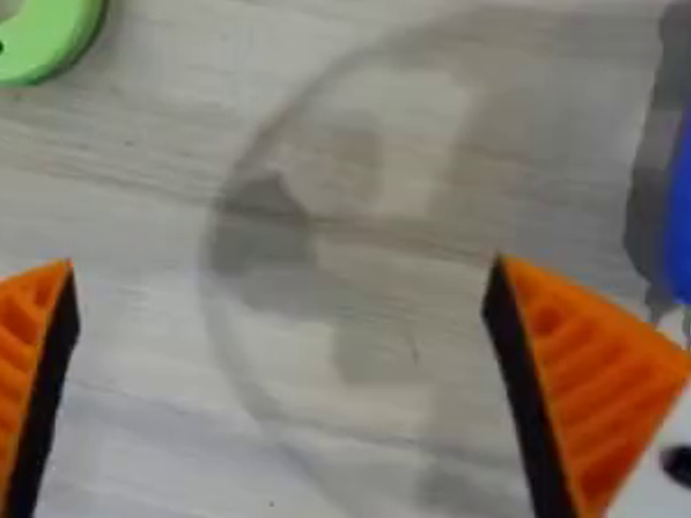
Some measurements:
<question>How far is the spot at [169, 466] from me, looking through this camera?</question>
<answer>15.4 in.</answer>
<question>For this image, determine the depth of the spot at [263, 369].</question>
<answer>15.0 in.</answer>
<question>The spot at [169, 466] is how far from the spot at [93, 242]?</question>
<answer>4.4 in.</answer>
<question>the depth at the spot at [67, 477]?</question>
<answer>15.5 in.</answer>
<question>depth of the spot at [650, 208]</question>
<answer>14.3 in.</answer>
<question>dist the spot at [263, 369] to the spot at [648, 56]?</question>
<answer>8.2 in.</answer>
<question>what is distance between the spot at [67, 477] and the spot at [650, 208]</question>
<answer>11.4 in.</answer>
